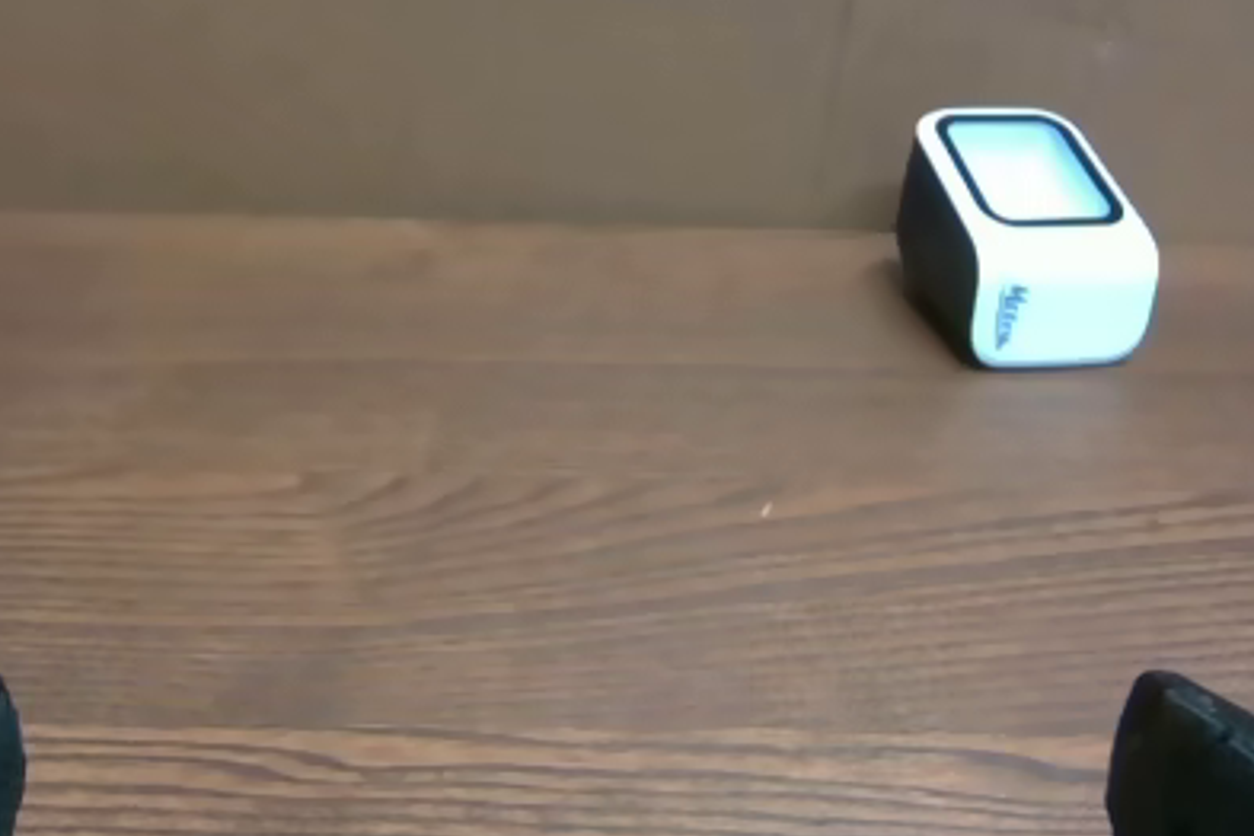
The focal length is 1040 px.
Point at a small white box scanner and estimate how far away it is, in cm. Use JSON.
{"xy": [1025, 240], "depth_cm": 46.9}
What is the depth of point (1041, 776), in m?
0.293
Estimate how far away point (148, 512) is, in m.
0.382
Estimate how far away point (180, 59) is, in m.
0.602
